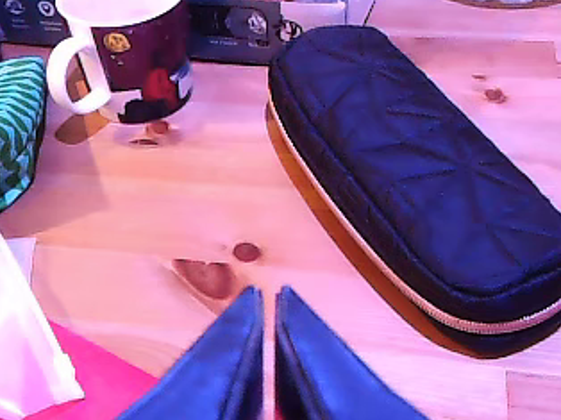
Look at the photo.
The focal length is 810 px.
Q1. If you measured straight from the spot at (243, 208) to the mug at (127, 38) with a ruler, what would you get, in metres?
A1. 0.125 meters

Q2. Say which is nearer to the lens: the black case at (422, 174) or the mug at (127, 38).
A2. The black case

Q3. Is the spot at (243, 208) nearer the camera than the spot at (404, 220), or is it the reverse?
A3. The spot at (404, 220)

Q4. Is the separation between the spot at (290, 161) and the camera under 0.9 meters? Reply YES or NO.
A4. YES

